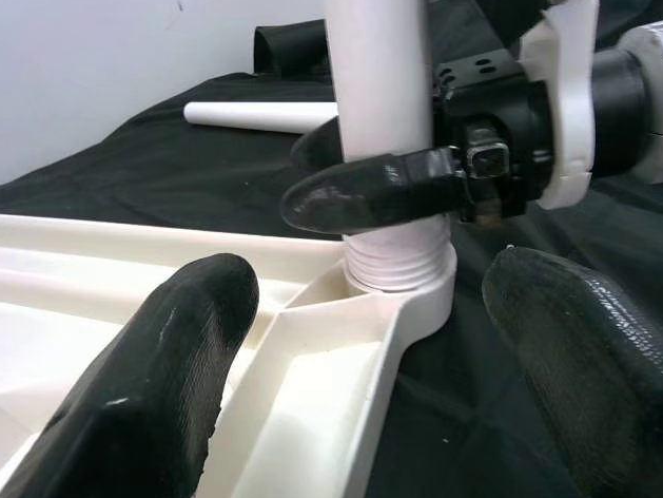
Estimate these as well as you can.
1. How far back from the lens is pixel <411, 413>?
177 millimeters.
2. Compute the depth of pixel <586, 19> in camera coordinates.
123 millimeters.
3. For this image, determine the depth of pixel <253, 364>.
167 millimeters.
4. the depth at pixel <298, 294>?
194 millimeters.
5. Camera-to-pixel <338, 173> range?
154 millimeters.
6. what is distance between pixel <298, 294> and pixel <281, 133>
253 millimeters.
